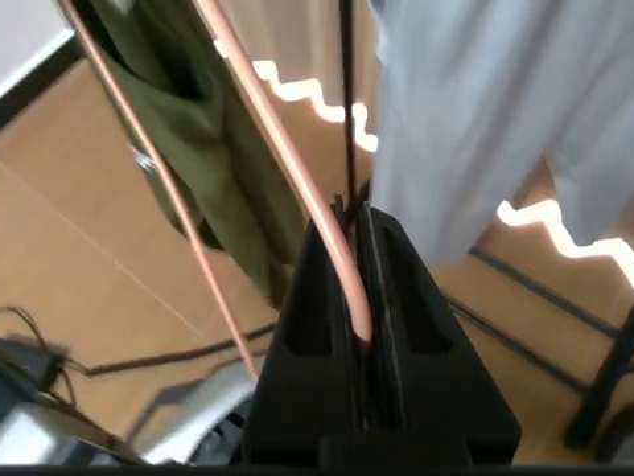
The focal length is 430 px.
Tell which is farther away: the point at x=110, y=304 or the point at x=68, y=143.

the point at x=68, y=143

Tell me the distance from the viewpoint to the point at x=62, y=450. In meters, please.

0.37 m

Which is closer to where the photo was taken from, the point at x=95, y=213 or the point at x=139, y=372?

the point at x=139, y=372

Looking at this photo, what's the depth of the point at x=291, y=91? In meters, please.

1.40 m

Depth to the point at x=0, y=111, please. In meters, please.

1.50 m

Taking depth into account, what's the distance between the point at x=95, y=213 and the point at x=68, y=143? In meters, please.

0.29 m

